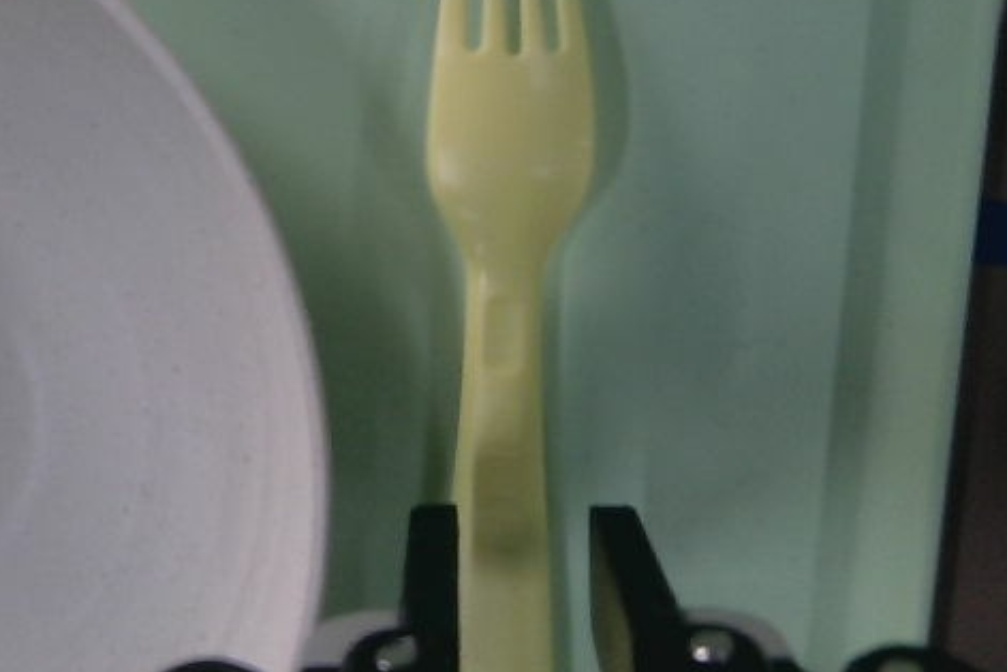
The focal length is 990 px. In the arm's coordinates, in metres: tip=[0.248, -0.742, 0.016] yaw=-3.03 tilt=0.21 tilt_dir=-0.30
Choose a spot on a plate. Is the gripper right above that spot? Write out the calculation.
Plate: at (110, 444)
Where the gripper would land: (523, 570)
Error right in the picture ≈ -0.073 m
Error up in the picture ≈ 0.018 m
Picture right, in the arm's axes = (cos(yaw), sin(yaw)) = (cos(-3.03), sin(-3.03)) = (-0.994, -0.111)
Picture up, in the arm's axes = (-sin(yaw), cos(yaw)) = (0.111, -0.994)
Move = error right × picture right + error up × picture up = -0.073 × (-0.994, -0.111) + 0.018 × (0.111, -0.994) = (0.075, -0.010) m
New position = tip + move = (0.248, -0.742) + (0.075, -0.010) = (0.323, -0.752) m
Length of the move = √(0.075² + (-0.010)²) = 0.076 m
Lined up (within 0.02 m)? 0.076 ≥ 0.02, so no
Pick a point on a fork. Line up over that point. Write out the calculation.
Fork: at (509, 118)
Where the gripper would land: (523, 570)
Error right in the picture ≈ 0.000 m
Error up in the picture ≈ 0.072 m
Picture right, in the arm's axes = (cos(yaw), sin(yaw)) = (cos(-3.03), sin(-3.03)) = (-0.994, -0.111)
Picture up, in the arm's axes = (-sin(yaw), cos(yaw)) = (0.111, -0.994)
Move = error right × picture right + error up × picture up = 0.000 × (-0.994, -0.111) + 0.072 × (0.111, -0.994) = (0.008, -0.072) m
New position = tip + move = (0.248, -0.742) + (0.008, -0.072) = (0.256, -0.814) m
Length of the move = √(0.008² + (-0.072)²) = 0.072 m
Lined up already (within 0.02 m)? 0.072 ≥ 0.02, so no
